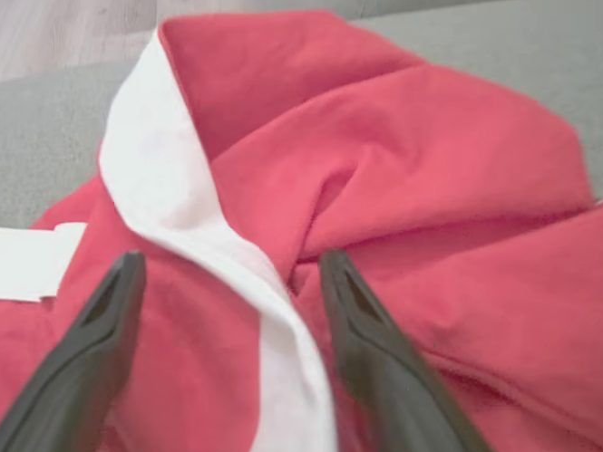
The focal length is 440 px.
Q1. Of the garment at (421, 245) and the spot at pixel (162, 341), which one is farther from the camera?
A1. garment at (421, 245)

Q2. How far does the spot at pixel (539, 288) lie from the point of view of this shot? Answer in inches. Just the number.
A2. 4.3

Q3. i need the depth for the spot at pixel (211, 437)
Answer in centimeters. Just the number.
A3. 9.9

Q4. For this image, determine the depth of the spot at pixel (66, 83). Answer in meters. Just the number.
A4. 0.295

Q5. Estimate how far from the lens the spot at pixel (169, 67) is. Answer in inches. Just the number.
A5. 5.0

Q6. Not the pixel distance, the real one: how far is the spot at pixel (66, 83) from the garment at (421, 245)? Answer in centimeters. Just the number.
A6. 28.2

